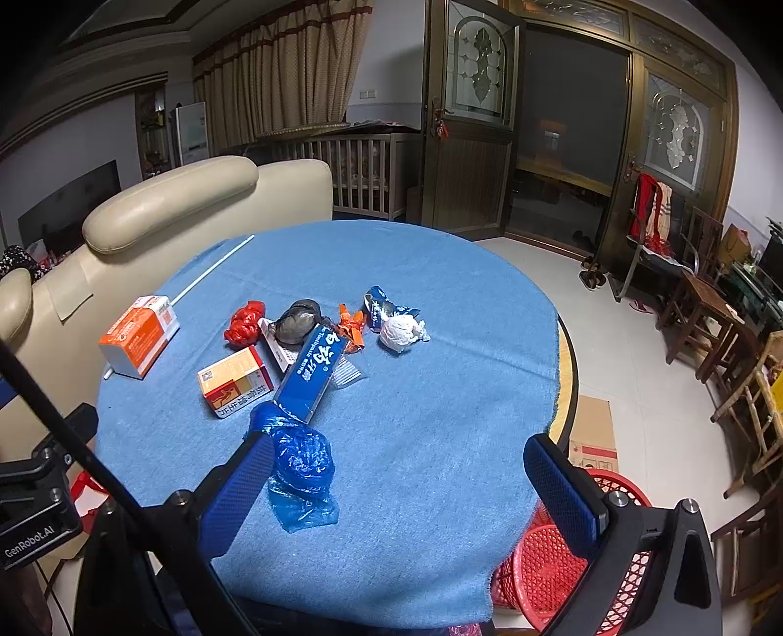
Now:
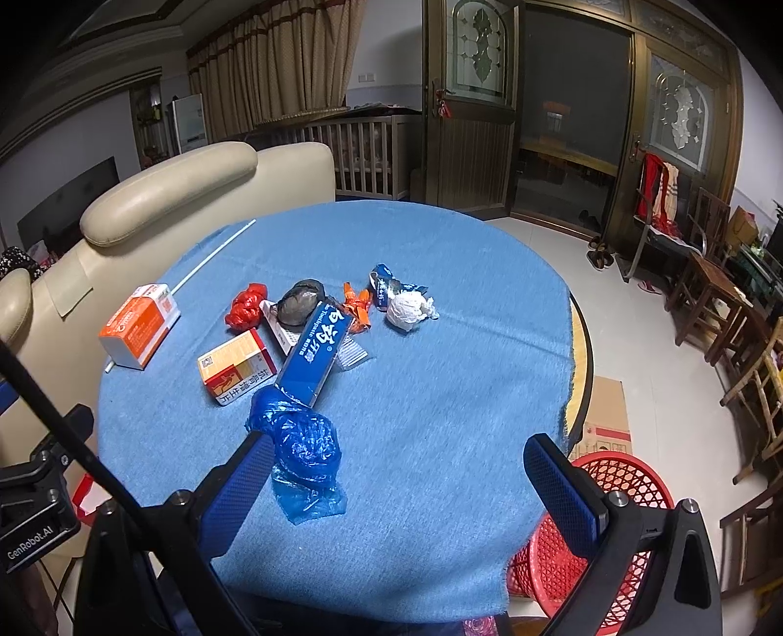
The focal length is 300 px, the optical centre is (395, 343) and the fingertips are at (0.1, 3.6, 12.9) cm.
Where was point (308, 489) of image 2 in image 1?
[302, 500]
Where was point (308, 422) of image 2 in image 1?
[304, 437]
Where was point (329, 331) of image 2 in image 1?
[325, 352]
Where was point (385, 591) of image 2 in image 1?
[374, 597]
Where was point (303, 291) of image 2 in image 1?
[301, 312]
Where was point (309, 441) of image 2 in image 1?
[304, 455]
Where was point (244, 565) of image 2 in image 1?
[240, 570]
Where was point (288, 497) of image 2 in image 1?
[283, 507]
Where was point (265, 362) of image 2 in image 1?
[263, 379]
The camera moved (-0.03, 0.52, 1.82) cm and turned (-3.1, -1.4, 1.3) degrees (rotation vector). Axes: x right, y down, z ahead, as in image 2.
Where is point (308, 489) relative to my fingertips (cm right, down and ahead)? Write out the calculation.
Same point in image 1: (302, 500)
Lens distortion: too large to triangulate
Depth ~ 23.1 cm
Right of the camera ~ -7.6 cm
Down from the camera ~ 12.7 cm
From the fingertips = (right, down, depth) - fingertips = (-7.6, 12.7, 23.1) - (0.1, 3.6, 12.9) = (-7.7, 9.1, 10.2) cm
Between the fingers? no
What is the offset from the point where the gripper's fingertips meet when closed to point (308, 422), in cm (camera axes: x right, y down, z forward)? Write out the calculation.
Same point in image 1: (304, 437)
Lens distortion: small
Without the rotation = (304, 437) rotated by (3.1, 1.4, -1.3) degrees = (315, 421)
Disparity in x = 315 - 308 = 7 px, too small to triangulate
Depth ~ 23.8 cm
Right of the camera ~ -7.3 cm
Down from the camera ~ 6.6 cm
From the fingertips = (right, down, depth) - fingertips = (-7.3, 6.6, 23.8) - (0.1, 3.6, 12.9) = (-7.4, 3.0, 10.9) cm
Between the fingers? no
